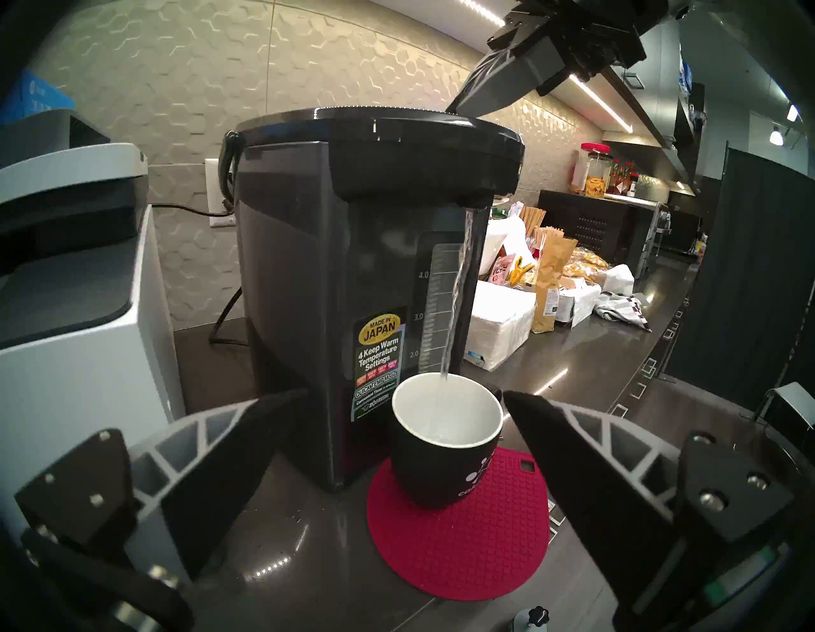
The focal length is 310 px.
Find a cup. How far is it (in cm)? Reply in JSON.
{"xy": [441, 459], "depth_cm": 22.7}
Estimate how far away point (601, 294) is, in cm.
82.5
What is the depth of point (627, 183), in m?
1.54
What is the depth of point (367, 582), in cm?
21.9
